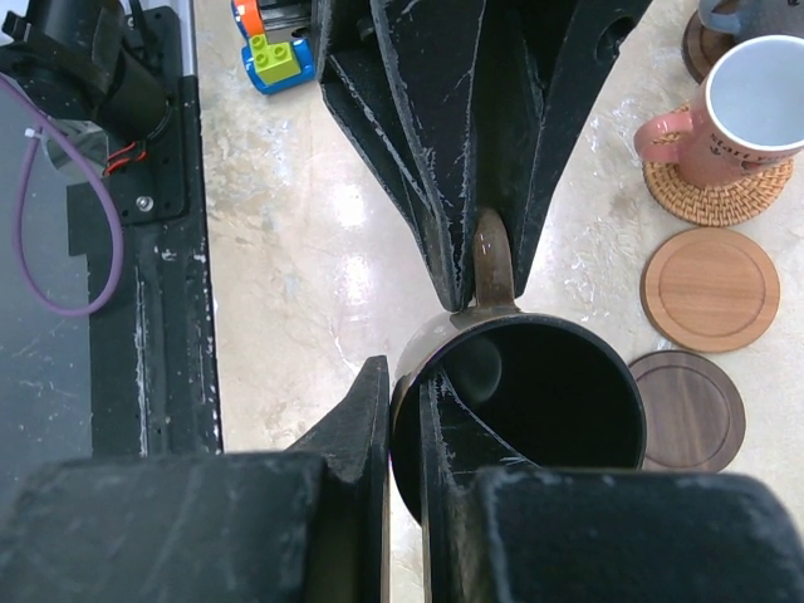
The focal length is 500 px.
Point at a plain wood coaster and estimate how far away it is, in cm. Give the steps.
Position in the image: (710, 282)
Opposite edges: (642, 290), (779, 290)
Apparent size = 779 - 642 = 137 px
Actual size ≈ 9.0 cm
Depth = focal length · actual size / apparent size = 500 · 9.0 / 137 = 32.8 cm
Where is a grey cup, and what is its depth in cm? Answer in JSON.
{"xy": [774, 21], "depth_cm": 31.5}
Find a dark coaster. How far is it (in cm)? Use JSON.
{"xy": [705, 44], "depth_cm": 36.6}
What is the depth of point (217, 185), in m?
0.424
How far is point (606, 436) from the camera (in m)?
0.140
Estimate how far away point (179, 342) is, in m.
0.407
